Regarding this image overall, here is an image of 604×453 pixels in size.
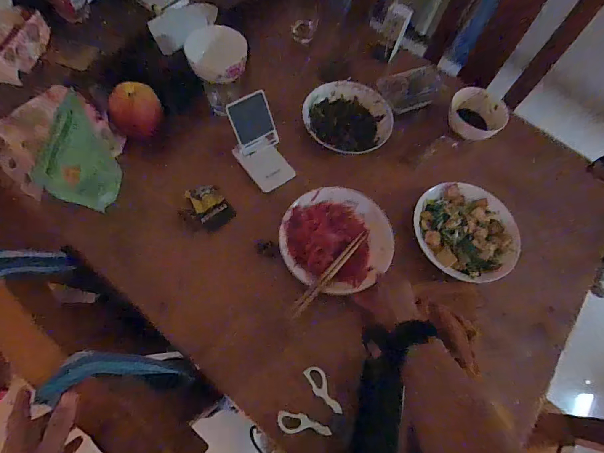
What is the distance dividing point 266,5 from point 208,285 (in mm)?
674

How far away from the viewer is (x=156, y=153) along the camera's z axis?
0.684 meters

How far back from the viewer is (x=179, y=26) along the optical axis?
2.233 feet

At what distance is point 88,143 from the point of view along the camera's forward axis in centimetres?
55.9

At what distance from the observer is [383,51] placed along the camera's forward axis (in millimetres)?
818

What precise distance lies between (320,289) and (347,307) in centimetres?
5.6

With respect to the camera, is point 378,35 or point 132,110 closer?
point 132,110

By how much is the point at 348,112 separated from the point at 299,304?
44.8 centimetres

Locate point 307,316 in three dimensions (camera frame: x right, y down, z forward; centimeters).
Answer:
(0.9, 15.3, 56.7)

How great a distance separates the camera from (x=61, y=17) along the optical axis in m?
0.641

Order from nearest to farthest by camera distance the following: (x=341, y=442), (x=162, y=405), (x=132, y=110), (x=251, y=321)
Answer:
(x=162, y=405) < (x=341, y=442) < (x=251, y=321) < (x=132, y=110)

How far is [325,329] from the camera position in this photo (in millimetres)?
557

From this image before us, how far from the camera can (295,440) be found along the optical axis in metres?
0.498

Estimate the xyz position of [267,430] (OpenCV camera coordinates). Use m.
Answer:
(-0.052, 0.308, 0.504)

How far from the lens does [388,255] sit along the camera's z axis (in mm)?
600

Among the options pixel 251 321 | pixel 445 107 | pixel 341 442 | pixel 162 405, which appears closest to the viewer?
pixel 162 405

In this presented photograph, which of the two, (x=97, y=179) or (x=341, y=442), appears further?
(x=97, y=179)

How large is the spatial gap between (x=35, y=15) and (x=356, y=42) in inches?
25.86

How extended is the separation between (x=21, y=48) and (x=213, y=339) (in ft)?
1.954

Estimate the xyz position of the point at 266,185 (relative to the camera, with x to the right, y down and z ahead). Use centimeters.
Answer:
(-7.1, -8.3, 67.0)

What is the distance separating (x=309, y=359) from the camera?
1.791ft

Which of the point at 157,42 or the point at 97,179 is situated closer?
the point at 97,179

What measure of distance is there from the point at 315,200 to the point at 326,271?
0.464 ft
